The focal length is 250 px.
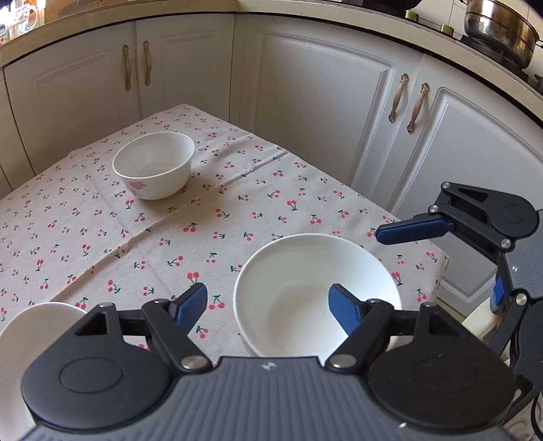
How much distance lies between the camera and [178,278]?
22.8 cm

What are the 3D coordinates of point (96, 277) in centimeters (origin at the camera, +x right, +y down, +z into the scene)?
(-17.7, 5.1, 21.2)

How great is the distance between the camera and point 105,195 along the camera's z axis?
29.2 cm

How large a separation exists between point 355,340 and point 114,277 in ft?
0.77

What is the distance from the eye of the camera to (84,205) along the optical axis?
276 millimetres

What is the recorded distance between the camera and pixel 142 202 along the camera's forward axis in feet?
0.95

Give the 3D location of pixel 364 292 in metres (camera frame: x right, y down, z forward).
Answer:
(0.065, 0.044, 0.160)

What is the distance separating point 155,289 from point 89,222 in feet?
0.46

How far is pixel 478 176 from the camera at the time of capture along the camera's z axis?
1.482ft

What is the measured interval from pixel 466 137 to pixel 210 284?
2.028ft

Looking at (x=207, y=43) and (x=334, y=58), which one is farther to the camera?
(x=207, y=43)

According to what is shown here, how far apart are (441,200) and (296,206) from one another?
18.0 centimetres

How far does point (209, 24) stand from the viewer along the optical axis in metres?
0.60

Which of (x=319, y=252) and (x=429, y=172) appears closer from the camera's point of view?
(x=319, y=252)

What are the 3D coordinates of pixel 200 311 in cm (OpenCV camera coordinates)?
(-3.7, 4.6, 13.0)

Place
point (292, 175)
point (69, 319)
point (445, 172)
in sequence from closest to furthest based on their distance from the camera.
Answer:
point (69, 319)
point (292, 175)
point (445, 172)

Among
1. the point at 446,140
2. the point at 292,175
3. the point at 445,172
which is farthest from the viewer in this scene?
the point at 445,172

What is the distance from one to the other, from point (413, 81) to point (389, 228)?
0.53 meters

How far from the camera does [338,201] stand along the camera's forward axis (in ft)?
1.06

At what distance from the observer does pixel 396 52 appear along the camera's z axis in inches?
17.29

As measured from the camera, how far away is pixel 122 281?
0.708 ft

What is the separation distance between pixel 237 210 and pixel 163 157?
0.14 metres

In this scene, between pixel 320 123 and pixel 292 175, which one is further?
pixel 320 123
